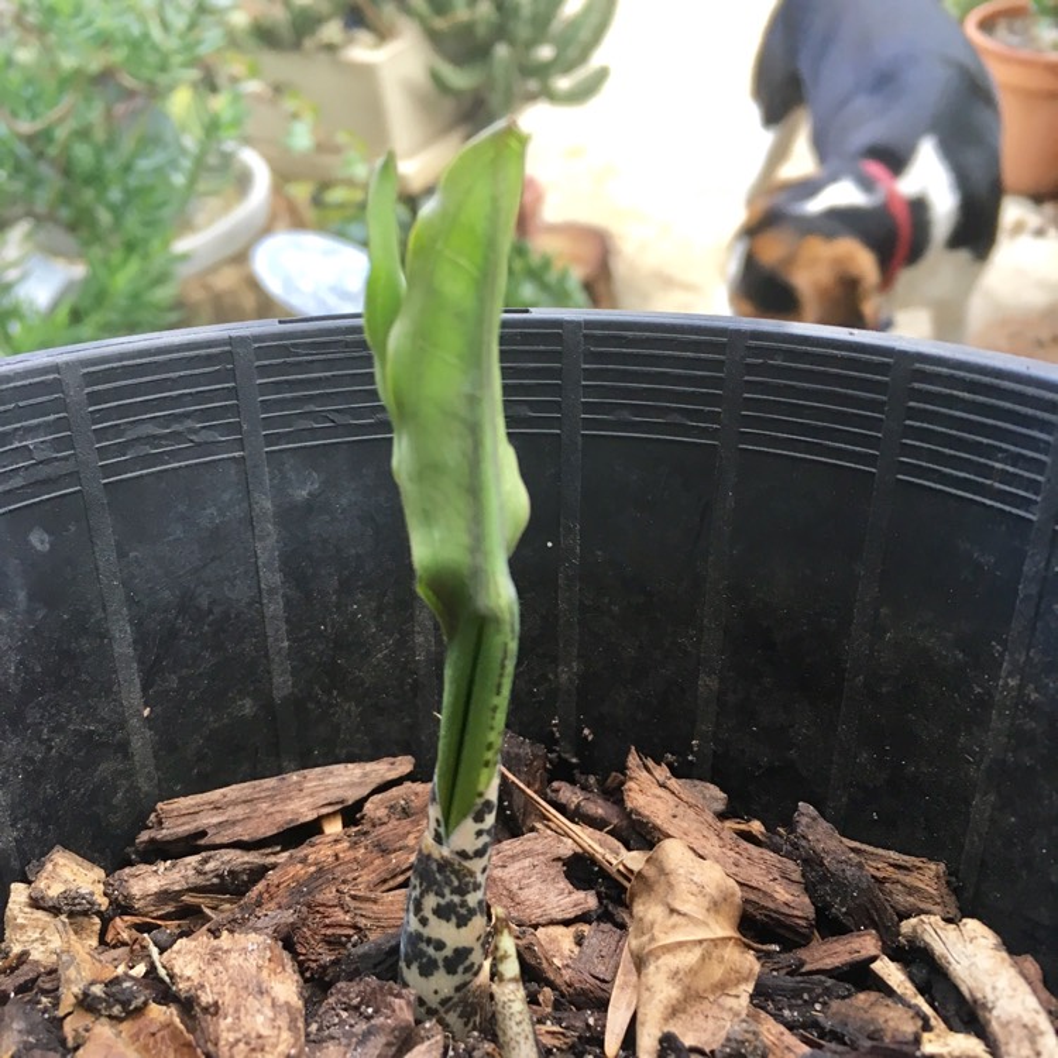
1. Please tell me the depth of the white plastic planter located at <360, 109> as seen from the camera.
2382 millimetres
